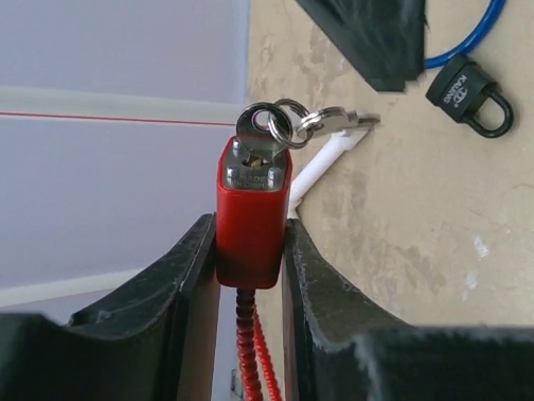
Query: Which is smaller in real life, the red lock or the black padlock?
Result: The red lock
Query: To get the red lock over to the black padlock, would it have to go right or left in the image?
Result: Right
Query: So to get the red lock to the black padlock, are we moving it closer to the camera or farther from the camera?
Result: Farther
Query: Looking from the red lock in the image, is the black padlock up or down?
Result: Up
